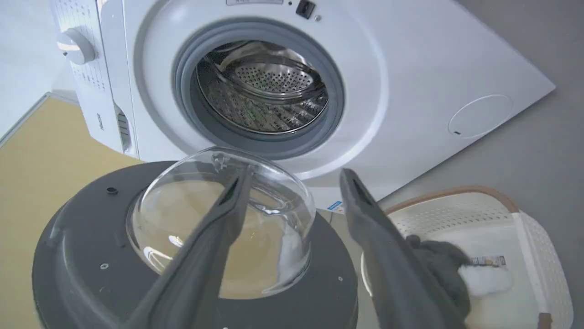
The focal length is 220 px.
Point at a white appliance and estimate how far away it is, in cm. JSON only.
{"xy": [331, 85], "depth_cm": 41.1}
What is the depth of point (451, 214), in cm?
45.0
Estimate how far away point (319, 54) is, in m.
0.366
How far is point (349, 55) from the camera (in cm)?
36.2
